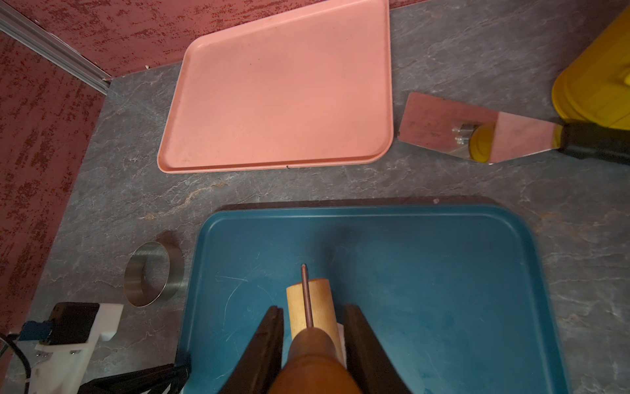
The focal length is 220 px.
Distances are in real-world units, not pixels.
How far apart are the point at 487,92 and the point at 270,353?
0.331m

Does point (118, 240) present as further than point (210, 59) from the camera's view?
No

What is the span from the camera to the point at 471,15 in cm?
29.3

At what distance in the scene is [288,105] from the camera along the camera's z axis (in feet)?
1.110

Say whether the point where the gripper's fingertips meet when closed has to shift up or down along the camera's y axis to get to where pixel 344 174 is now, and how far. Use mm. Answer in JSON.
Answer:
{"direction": "up", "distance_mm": 72}

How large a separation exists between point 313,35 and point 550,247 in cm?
39.2

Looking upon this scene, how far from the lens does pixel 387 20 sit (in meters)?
0.313

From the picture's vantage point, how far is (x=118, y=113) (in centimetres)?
47.6

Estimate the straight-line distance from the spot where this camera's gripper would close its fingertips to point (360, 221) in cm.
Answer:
17.5

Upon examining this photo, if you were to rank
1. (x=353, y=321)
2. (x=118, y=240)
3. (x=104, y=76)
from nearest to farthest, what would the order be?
1. (x=353, y=321)
2. (x=118, y=240)
3. (x=104, y=76)

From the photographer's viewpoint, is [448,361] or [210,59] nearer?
[448,361]

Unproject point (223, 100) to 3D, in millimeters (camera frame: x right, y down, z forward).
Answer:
(-151, -148, 383)

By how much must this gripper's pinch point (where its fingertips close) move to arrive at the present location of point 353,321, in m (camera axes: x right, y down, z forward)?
(0.016, -0.005, -0.012)

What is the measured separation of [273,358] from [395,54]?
35.7cm

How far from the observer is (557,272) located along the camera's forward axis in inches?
7.88

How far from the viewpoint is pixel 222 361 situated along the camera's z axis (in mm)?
262

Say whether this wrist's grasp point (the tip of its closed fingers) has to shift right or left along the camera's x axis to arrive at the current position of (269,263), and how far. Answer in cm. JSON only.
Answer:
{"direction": "left", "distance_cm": 5.2}

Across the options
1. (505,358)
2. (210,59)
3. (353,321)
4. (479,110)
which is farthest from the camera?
(210,59)

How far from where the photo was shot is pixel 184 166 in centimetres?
36.9

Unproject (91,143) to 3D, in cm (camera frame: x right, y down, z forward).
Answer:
(-47.2, -9.8, 47.4)

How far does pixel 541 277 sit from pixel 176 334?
40.8 centimetres

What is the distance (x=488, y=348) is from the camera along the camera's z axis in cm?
19.7

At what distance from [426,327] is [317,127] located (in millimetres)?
252

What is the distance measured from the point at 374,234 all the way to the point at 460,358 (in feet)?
0.415

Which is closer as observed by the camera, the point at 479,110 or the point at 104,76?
the point at 479,110

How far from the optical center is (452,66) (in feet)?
0.920

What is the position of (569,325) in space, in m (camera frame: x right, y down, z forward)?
(0.222, 0.106, 0.189)
